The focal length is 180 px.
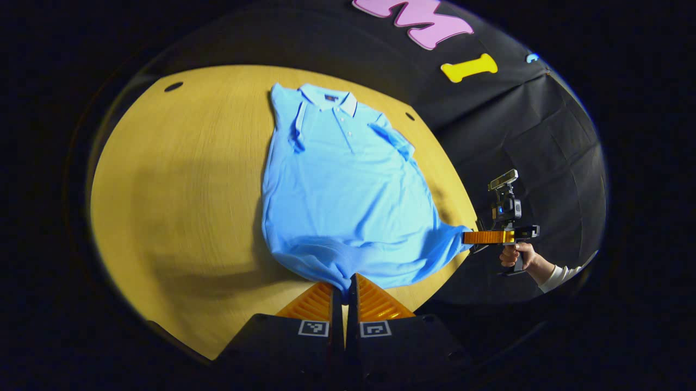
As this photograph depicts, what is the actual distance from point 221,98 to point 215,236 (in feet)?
0.999

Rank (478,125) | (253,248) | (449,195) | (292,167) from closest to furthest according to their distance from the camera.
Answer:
(253,248) → (292,167) → (449,195) → (478,125)

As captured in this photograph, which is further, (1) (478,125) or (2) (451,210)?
(1) (478,125)

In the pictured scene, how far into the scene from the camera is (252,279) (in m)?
0.144

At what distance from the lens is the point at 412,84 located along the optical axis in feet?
1.715

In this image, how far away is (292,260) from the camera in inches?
5.52

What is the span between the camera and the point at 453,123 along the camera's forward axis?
28.40 inches

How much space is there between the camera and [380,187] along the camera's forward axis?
307mm

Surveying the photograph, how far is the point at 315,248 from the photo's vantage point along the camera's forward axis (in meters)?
0.165

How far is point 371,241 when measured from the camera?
0.239 meters

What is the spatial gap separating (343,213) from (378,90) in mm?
629

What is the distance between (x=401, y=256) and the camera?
0.829 feet

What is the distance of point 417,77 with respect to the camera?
465 mm

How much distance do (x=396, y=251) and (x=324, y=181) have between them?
16.2 centimetres

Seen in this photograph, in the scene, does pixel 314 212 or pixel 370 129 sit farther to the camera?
pixel 370 129

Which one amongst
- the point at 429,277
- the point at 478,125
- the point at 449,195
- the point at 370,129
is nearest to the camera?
the point at 429,277

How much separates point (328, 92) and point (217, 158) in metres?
0.358

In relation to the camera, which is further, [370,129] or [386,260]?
[370,129]

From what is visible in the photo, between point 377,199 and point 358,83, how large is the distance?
1.750 ft

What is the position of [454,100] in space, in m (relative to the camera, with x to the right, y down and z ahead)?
(0.523, -0.549, 0.600)

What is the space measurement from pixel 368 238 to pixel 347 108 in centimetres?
35.5

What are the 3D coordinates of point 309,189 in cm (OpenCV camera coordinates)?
(-5.2, -1.4, 23.0)

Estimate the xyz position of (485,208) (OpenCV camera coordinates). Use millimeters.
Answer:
(755, 60, 733)
